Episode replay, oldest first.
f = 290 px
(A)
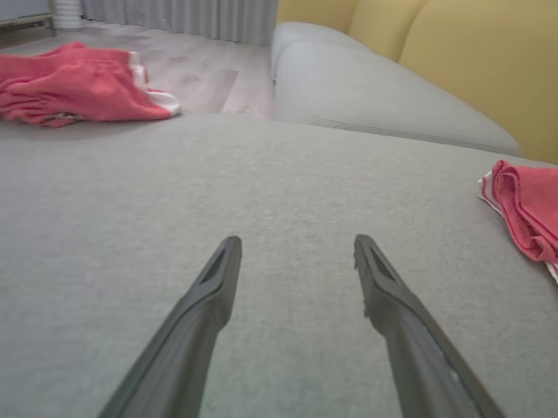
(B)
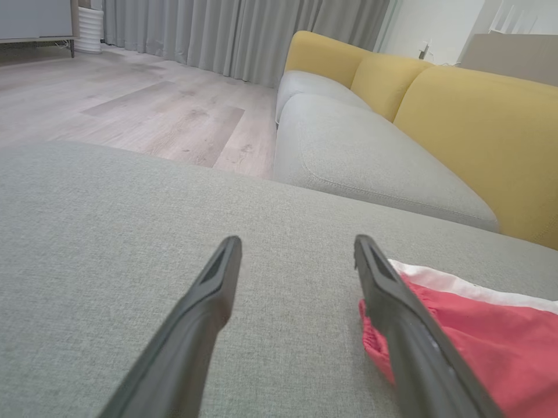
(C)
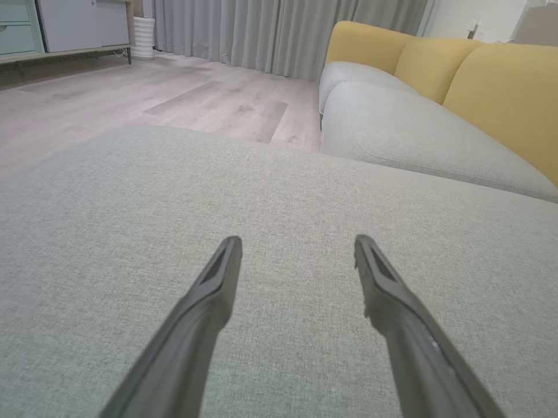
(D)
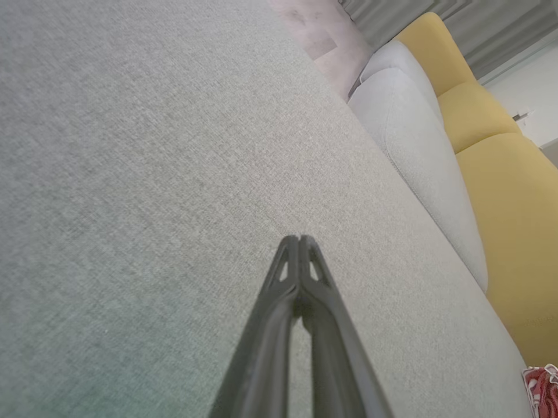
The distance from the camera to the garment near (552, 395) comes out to 39.1 cm.
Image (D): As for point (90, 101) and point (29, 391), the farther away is point (90, 101).
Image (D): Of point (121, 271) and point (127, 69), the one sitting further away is point (127, 69).
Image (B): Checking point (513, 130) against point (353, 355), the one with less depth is point (353, 355).
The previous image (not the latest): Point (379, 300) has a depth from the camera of 7.9 cm.
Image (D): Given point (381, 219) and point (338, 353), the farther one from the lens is point (381, 219).
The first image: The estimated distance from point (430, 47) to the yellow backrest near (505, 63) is 49.9 cm.
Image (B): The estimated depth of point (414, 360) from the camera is 6.2 cm.
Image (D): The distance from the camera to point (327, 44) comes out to 195.4 cm.
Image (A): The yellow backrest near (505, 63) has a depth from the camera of 78.1 cm.
